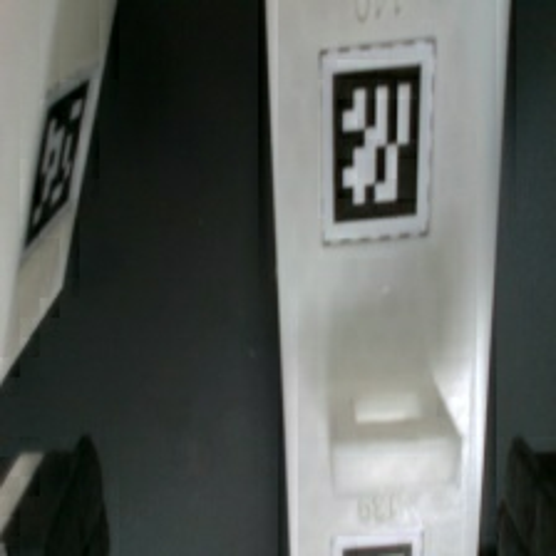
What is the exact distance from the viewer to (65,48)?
0.267 ft

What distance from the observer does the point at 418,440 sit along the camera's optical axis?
0.087m

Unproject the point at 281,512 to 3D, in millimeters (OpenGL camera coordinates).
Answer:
(0, -47, -138)

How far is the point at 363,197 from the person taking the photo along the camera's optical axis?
95mm

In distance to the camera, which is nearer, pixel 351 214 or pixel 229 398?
pixel 351 214

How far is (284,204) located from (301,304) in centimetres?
1.5

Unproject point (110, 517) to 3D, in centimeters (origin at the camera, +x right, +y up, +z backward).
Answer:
(-6.0, -4.8, -13.8)

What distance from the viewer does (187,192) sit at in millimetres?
111

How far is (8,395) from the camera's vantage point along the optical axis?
0.416 ft

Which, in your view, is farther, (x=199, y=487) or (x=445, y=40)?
(x=199, y=487)

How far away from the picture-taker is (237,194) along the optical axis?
0.366ft

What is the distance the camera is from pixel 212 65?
0.103 meters

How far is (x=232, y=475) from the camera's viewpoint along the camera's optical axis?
0.135 m

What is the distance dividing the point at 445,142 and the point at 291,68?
0.037 m

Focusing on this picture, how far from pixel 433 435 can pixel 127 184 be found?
0.087 metres

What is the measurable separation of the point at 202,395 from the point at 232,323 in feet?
0.059

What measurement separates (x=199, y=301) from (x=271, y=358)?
2.5 cm

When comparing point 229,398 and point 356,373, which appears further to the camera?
point 229,398

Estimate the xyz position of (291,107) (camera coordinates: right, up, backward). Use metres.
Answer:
(0.002, 0.022, -0.091)

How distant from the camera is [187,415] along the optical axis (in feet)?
0.422

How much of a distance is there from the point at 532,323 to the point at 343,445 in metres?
0.073
